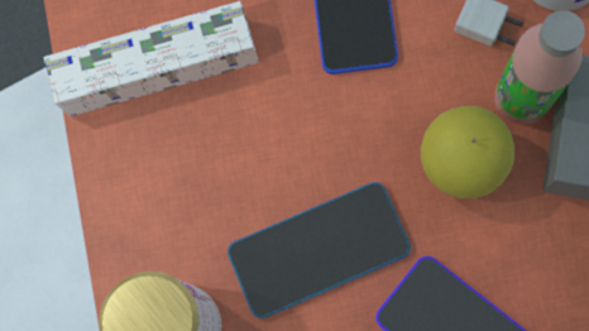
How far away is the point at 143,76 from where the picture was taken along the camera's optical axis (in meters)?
0.732

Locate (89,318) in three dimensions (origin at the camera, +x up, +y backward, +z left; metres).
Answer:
(-0.133, -0.730, 0.177)

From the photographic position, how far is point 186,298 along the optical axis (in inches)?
24.24

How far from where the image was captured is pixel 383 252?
0.714 metres

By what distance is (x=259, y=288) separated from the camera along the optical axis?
2.345 feet

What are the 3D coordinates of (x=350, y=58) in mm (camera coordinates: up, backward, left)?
(95, -755, -50)

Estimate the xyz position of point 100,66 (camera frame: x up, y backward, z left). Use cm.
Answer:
(8.4, -73.7, 16.6)

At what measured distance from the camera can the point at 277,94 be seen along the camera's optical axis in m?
0.762

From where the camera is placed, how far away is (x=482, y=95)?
29.41 inches

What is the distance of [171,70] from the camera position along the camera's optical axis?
0.732 m

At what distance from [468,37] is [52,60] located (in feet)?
1.195

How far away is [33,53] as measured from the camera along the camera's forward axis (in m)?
1.809

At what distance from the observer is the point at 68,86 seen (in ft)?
2.412
